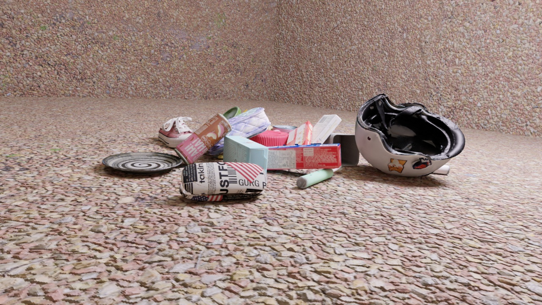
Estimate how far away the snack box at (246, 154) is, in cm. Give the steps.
Opposite edges: (224, 146), (267, 159)
True span ≈ 11.2 cm
Span in the image = √((267 − 224)² + (159 − 146)²) = 45 px
Focal length ≈ 390 px
Distance = focal length × true span / span in the image = 390 × 11.2 / 45 = 97.1 cm
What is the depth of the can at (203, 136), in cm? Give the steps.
Opposite edges: (180, 157), (227, 119)
True span ≈ 15.1 cm
Span in the image = √((227 − 180)² + (157 − 119)²) = 60 px
Distance = focal length × true span / span in the image = 390 × 15.1 / 60 = 98.2 cm
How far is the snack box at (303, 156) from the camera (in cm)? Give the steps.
Opposite edges: (267, 157), (340, 155)
True span ≈ 18.1 cm
Span in the image = √((340 − 267)² + (157 − 155)²) = 73 px
Distance = focal length × true span / span in the image = 390 × 18.1 / 73 = 96.7 cm
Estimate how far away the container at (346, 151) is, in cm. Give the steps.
Opposite edges: (324, 143), (356, 143)
True span ≈ 9.4 cm
Span in the image = 356 − 324 = 32 px
Distance = focal length × true span / span in the image = 390 × 9.4 / 32 = 114.6 cm
